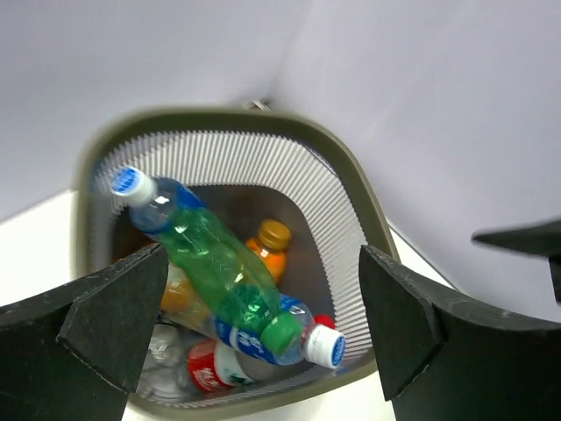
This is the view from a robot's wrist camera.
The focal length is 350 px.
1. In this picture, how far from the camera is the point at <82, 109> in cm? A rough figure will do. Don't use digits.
Forty-five centimetres
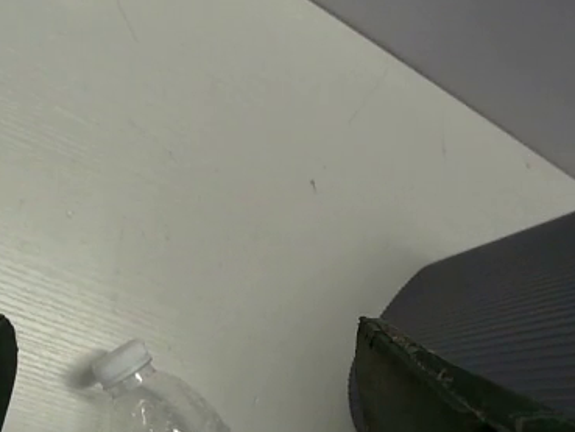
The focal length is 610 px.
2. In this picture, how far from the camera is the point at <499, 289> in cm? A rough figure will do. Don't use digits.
Forty-one centimetres
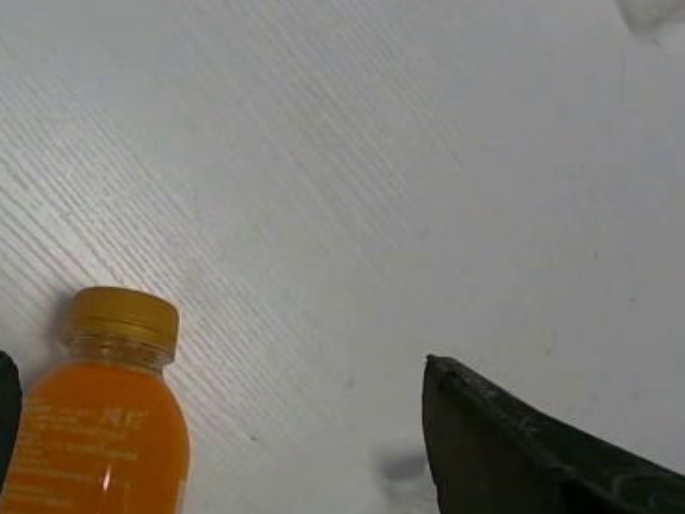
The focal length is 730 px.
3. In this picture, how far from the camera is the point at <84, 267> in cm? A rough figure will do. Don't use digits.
Twenty-seven centimetres
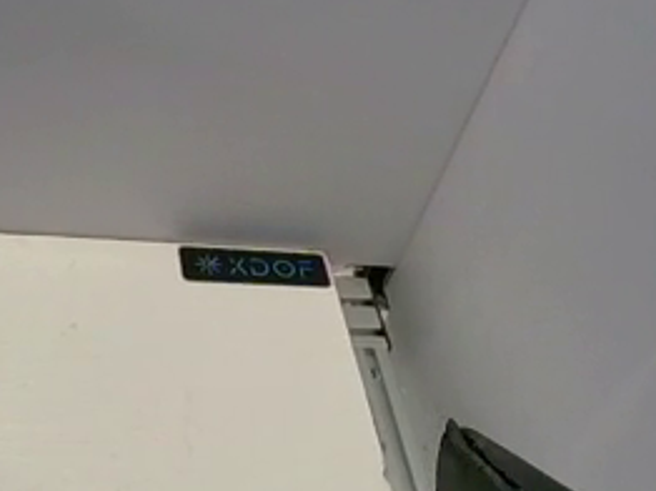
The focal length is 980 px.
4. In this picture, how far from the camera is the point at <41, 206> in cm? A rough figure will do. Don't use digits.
Sixty-six centimetres
